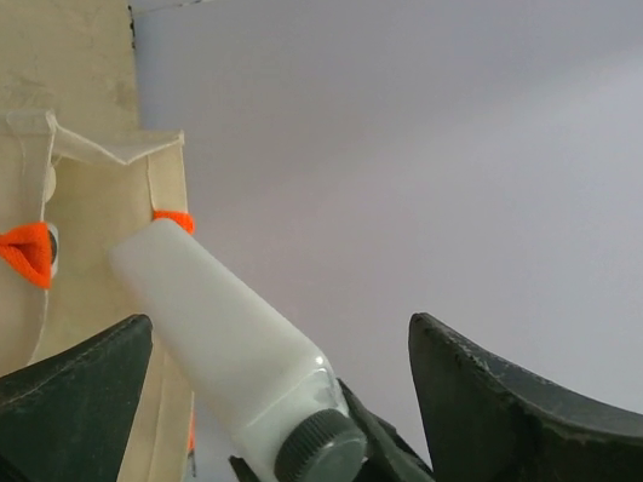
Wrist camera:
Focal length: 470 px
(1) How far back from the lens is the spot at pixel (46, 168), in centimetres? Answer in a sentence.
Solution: The spot at pixel (46, 168) is at a depth of 25.2 cm.
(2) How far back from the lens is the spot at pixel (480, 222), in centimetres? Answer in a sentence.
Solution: The spot at pixel (480, 222) is at a depth of 67.9 cm.
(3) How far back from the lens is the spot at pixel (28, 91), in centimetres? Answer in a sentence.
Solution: The spot at pixel (28, 91) is at a depth of 53.8 cm.
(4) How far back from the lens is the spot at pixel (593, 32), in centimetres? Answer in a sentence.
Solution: The spot at pixel (593, 32) is at a depth of 61.0 cm.
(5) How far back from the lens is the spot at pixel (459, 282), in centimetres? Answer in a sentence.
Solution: The spot at pixel (459, 282) is at a depth of 69.9 cm.
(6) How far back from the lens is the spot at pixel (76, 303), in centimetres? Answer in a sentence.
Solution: The spot at pixel (76, 303) is at a depth of 42.3 cm.
